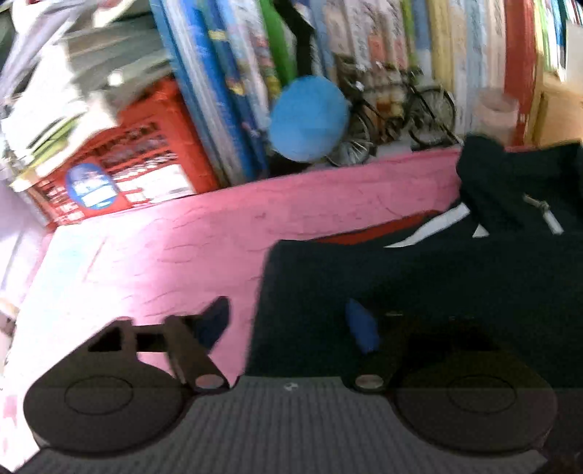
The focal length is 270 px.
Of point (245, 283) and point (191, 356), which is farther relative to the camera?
point (245, 283)

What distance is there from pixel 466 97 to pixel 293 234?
236 mm

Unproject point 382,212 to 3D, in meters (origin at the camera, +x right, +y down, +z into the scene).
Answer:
(0.076, -0.018, 0.209)

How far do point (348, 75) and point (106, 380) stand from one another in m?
0.271

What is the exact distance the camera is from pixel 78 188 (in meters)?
0.290

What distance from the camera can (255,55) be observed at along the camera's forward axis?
7.85 inches

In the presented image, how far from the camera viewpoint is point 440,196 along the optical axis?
20.3cm

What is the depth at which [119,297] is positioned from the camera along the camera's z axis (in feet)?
0.722

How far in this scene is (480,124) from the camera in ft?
0.716

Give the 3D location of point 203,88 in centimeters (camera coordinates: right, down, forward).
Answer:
(-7.5, -13.0, 20.9)

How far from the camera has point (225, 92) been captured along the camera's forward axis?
0.220m

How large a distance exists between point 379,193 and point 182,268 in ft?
0.600

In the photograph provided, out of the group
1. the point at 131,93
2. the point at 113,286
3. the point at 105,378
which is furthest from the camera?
the point at 113,286

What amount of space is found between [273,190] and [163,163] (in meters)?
0.118

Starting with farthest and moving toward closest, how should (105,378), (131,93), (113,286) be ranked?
(113,286)
(131,93)
(105,378)

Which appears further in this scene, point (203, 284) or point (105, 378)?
point (203, 284)

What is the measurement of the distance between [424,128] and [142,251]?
0.319 metres

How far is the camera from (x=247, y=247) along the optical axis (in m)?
0.220

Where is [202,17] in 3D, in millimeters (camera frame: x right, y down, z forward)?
(-72, -185, 169)

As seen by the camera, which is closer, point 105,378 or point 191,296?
point 105,378

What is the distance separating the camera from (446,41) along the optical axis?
0.595 ft

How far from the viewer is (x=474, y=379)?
50 millimetres
